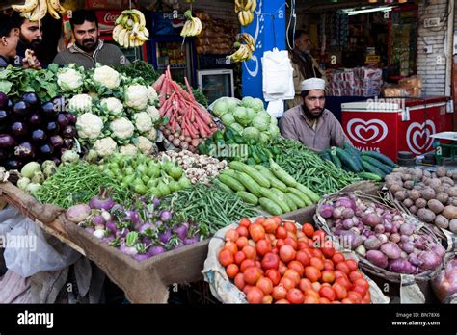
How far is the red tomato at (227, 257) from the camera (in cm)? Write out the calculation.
Endpoints: (225, 249), (225, 266)
Actual size ≈ 9.5 cm
Apparent size = 266 - 249 = 17 px
Focal length ≈ 450 px
Depth = focal length · actual size / apparent size = 450 · 9.5 / 17 = 251.5 cm
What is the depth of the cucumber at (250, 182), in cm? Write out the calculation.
Endpoints: (237, 172), (261, 195)
Actual size ≈ 24.6 cm
Apparent size = √((261 - 237)² + (195 - 172)²) = 33 px
Depth = focal length · actual size / apparent size = 450 · 24.6 / 33 = 335.5 cm
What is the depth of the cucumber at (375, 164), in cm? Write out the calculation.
Endpoints: (362, 155), (391, 171)
Actual size ≈ 30.0 cm
Apparent size = √((391 - 362)² + (171 - 155)²) = 33 px
Depth = focal length · actual size / apparent size = 450 · 30.0 / 33 = 409.1 cm
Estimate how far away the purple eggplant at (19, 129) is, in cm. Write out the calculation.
Endpoints: (10, 129), (27, 129)
Actual size ≈ 13.4 cm
Apparent size = 27 - 10 = 17 px
Depth = focal length · actual size / apparent size = 450 · 13.4 / 17 = 354.7 cm
